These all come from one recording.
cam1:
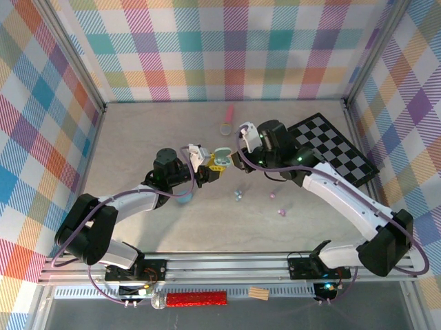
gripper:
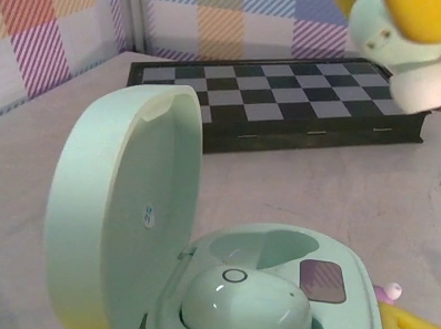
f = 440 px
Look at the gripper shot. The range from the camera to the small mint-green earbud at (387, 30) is 7.8 cm.
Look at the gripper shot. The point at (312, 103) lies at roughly 51.2 cm from the camera.
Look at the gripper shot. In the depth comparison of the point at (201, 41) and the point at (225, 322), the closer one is the point at (225, 322).
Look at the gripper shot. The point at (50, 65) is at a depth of 67.6 cm.
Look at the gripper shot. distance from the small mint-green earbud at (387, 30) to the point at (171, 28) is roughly 77.0 cm
